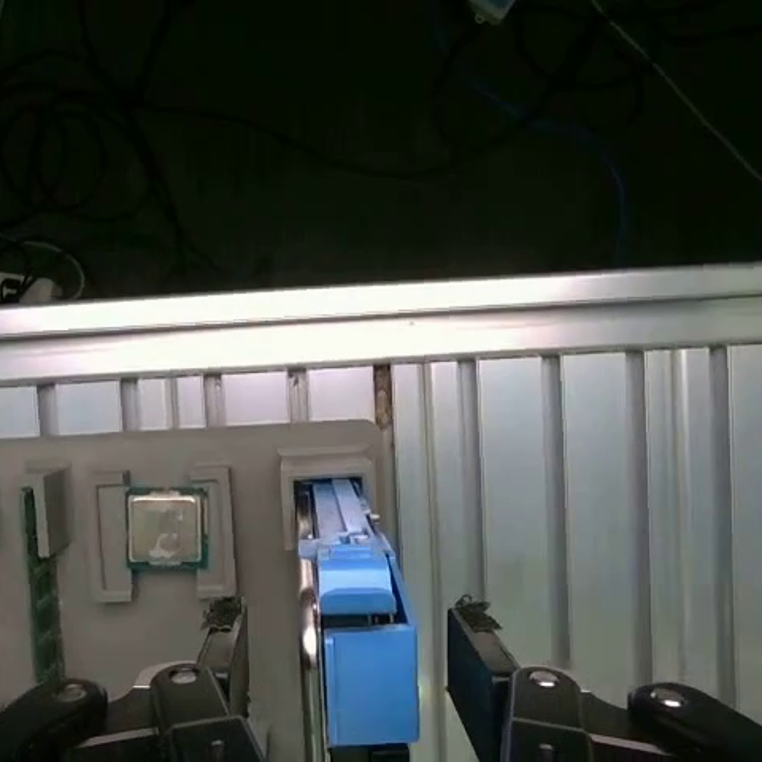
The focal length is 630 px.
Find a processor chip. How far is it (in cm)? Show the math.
Location: (164, 516)
Edge pixels: (127, 527), (203, 527)
Size in pixels = 203 − 127 = 76 px
Real size ≈ 3.4 cm
Depth = focal length × real size ÷ size in pixels = 630 × 3.4 ÷ 76 = 28.2 cm
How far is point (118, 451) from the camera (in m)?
0.29
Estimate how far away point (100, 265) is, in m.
1.13
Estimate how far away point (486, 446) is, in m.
0.30
